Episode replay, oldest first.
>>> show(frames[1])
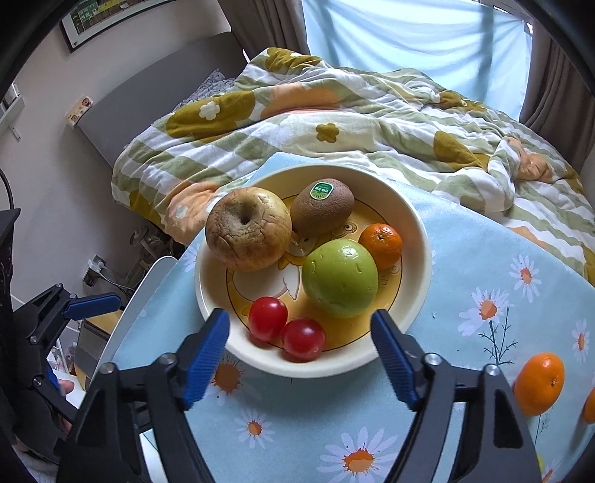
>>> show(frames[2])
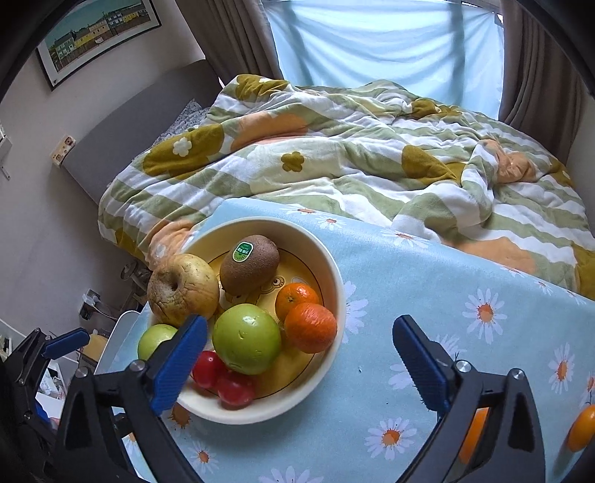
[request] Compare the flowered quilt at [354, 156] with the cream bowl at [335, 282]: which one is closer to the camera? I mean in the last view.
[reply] Comparing the flowered quilt at [354, 156] with the cream bowl at [335, 282], the nearer to the camera is the cream bowl.
